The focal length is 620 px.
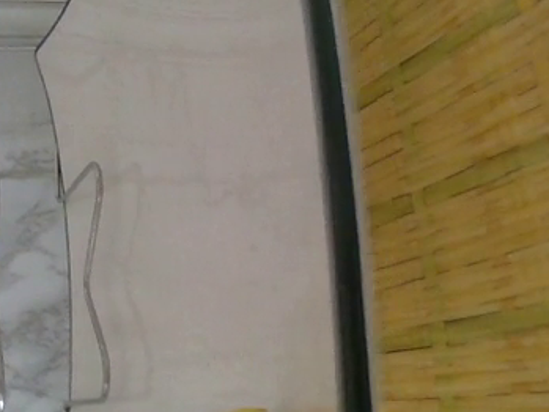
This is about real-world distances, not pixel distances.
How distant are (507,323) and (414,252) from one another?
32mm

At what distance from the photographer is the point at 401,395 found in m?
0.153

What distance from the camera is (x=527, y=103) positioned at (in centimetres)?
12.8

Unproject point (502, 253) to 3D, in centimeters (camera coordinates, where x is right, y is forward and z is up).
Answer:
(5.0, 13.2, -1.0)

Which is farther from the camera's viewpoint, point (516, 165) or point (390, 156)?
point (390, 156)

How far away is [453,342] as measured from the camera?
5.58 inches

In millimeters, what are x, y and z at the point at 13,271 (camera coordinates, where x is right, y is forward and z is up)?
(-118, 287, -30)

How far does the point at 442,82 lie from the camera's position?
5.90 inches

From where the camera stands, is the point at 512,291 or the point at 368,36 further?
the point at 368,36

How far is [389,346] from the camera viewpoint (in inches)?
6.23

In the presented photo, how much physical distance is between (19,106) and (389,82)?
0.672 feet

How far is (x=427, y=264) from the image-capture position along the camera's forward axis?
15.1 centimetres

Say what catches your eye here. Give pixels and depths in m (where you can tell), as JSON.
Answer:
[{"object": "striped yellow plate", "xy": [513, 213], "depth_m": 0.130}, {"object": "whitish square plate", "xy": [198, 137]}]

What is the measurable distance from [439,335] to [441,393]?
0.013m

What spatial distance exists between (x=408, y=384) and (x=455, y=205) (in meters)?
0.046

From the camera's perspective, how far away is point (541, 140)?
4.92 inches

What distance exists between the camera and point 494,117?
136 mm
